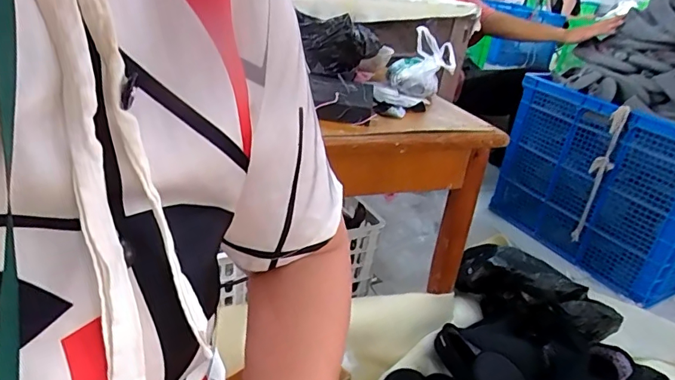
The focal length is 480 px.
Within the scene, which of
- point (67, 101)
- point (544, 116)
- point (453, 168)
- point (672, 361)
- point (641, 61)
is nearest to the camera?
point (67, 101)

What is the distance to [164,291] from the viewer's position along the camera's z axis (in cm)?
21.9

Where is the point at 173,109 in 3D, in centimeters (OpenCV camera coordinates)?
(-7.1, -3.5, 20.7)

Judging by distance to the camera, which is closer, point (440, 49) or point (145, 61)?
point (145, 61)

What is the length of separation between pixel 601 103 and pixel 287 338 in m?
1.512

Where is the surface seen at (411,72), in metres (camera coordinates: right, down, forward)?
(0.152, -0.240, 0.975)

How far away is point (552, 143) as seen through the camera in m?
1.645

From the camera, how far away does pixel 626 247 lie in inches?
56.27

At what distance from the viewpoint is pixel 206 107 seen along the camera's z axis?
21.2 cm

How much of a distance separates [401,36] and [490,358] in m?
1.008

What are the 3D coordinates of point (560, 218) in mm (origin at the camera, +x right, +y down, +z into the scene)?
(748, 97, 1595)

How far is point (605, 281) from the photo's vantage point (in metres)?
1.462

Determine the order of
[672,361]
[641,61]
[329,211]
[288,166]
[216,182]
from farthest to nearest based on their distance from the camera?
[641,61]
[672,361]
[329,211]
[288,166]
[216,182]

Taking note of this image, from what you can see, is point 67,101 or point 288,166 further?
point 288,166

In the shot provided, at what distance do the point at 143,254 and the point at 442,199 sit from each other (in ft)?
5.080

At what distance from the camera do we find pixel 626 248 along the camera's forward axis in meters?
1.429

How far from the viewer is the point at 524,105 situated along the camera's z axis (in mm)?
1778

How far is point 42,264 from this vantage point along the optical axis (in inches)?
7.77

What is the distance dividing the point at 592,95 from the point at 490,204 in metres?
0.538

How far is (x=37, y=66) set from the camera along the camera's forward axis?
16.8 cm

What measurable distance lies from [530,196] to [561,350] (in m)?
0.811

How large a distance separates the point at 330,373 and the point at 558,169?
1522 mm

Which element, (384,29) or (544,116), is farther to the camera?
(544,116)
